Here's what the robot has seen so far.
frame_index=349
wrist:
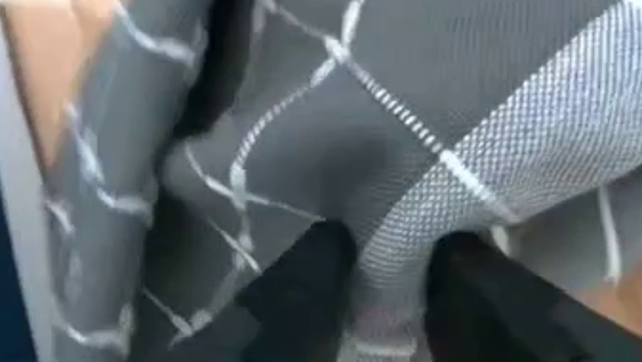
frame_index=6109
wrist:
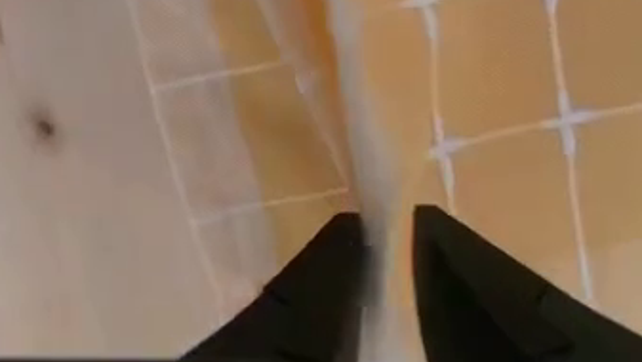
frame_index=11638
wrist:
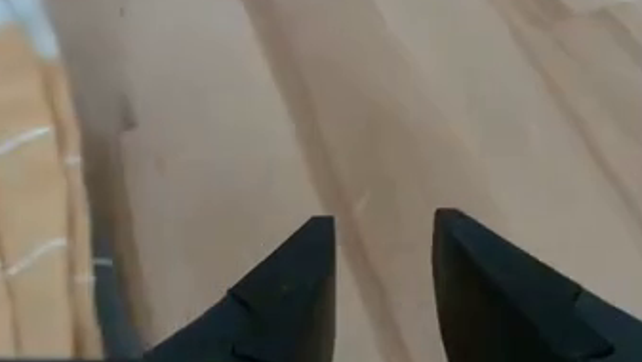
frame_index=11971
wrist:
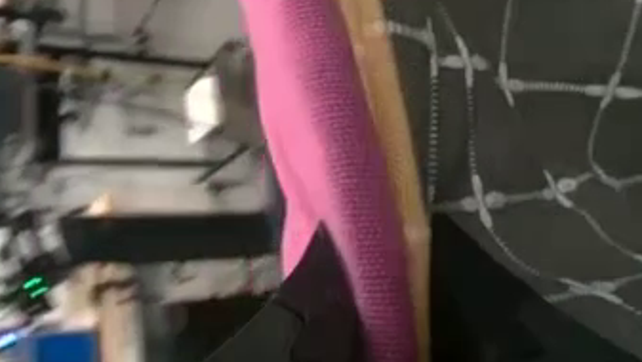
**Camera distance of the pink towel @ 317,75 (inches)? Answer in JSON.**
{"value_in": 3.3}

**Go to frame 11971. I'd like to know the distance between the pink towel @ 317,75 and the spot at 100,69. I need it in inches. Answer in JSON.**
{"value_in": 139.7}

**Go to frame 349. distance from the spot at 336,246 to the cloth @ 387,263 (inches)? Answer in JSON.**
{"value_in": 0.5}

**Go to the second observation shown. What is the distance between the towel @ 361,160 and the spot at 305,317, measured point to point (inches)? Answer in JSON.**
{"value_in": 3.3}

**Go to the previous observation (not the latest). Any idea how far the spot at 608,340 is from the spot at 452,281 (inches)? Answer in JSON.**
{"value_in": 1.4}

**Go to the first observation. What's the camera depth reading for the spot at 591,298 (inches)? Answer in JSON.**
{"value_in": 5.3}

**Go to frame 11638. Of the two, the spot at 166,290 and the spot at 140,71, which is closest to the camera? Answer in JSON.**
{"value": "spot at 166,290"}

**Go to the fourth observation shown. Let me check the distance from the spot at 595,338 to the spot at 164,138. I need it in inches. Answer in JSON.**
{"value_in": 139.9}

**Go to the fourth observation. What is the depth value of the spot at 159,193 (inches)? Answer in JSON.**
{"value_in": 135.7}

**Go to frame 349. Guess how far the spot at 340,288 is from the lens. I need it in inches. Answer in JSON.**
{"value_in": 3.5}

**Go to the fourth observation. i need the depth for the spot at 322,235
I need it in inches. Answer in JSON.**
{"value_in": 3.6}

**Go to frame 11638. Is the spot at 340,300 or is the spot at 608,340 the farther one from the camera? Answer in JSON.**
{"value": "spot at 340,300"}

